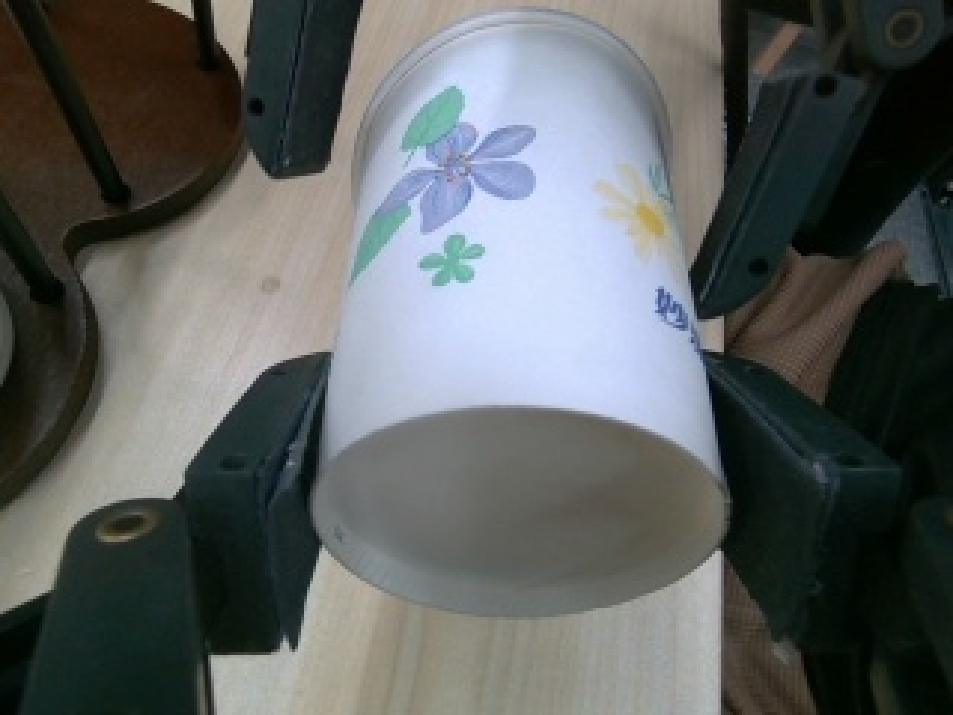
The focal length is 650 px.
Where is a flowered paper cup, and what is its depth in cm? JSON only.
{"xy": [516, 499], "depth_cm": 7.1}
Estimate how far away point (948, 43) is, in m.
0.326
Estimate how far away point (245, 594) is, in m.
0.065
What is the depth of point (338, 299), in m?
0.203
